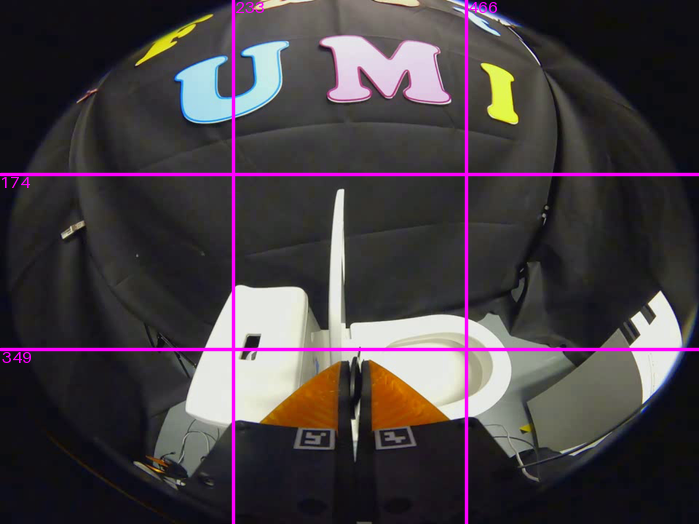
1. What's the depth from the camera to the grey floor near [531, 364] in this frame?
I'd estimate 84.8 cm.
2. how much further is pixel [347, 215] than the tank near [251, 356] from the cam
Estimated 32.5 cm.
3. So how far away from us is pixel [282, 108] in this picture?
I'd estimate 48.1 cm.
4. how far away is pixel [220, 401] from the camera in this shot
I'd say 26.0 cm.
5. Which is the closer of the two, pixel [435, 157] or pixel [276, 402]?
Pixel [276, 402] sits closer.
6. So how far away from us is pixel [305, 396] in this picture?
Approximately 9.6 cm.
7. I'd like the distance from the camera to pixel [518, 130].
Close to 56.9 cm.
